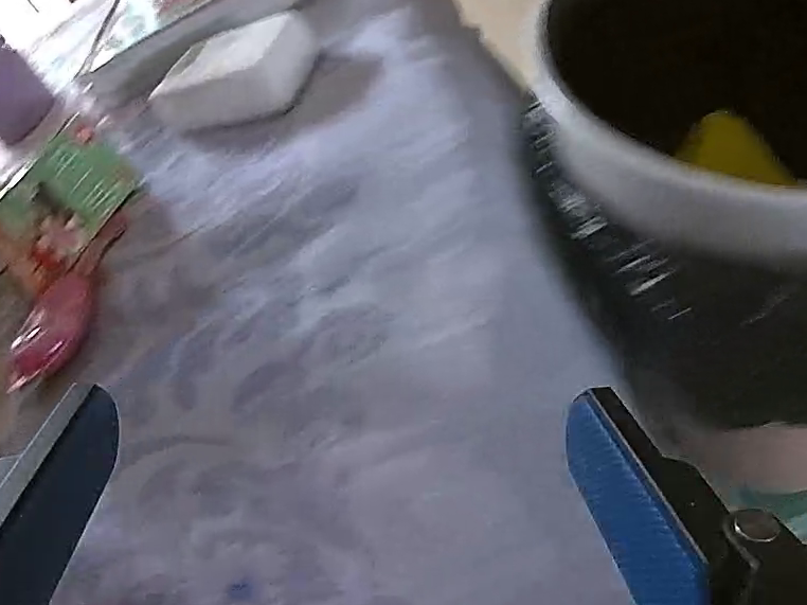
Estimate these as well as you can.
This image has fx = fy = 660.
- If you measured the white foam block at pixel (x=249, y=72) with a tape, what would you get along its longest side?
- Around 8.5 centimeters
- What's the camera depth reading for the white foam block at pixel (x=249, y=72)?
- Around 27.1 centimeters
